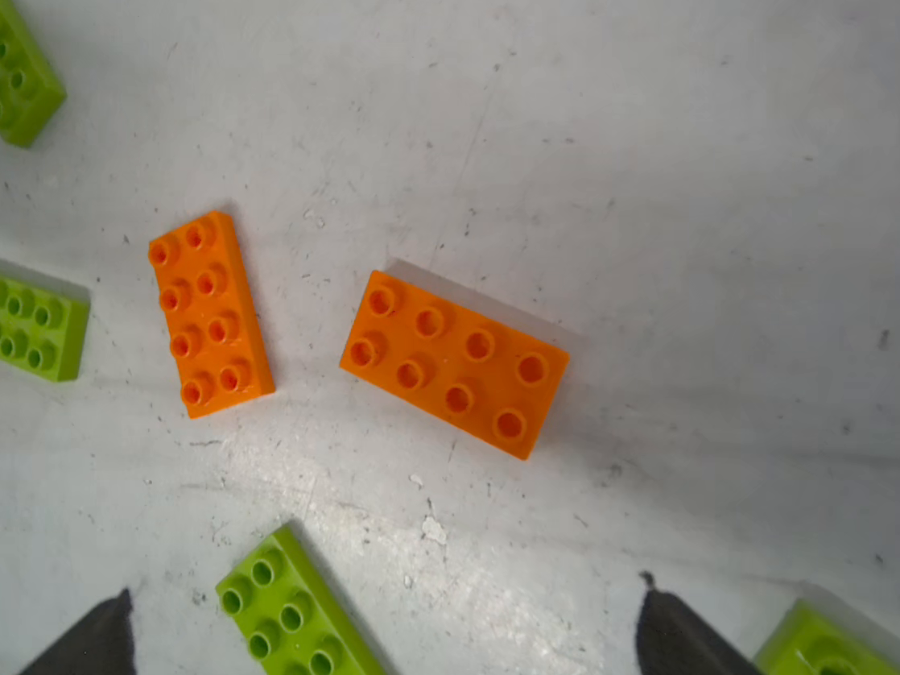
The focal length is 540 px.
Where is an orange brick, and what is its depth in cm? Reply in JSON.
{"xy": [430, 350], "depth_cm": 16.4}
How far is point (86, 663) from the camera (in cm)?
7.6
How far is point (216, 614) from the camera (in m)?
0.201
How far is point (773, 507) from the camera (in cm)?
14.4
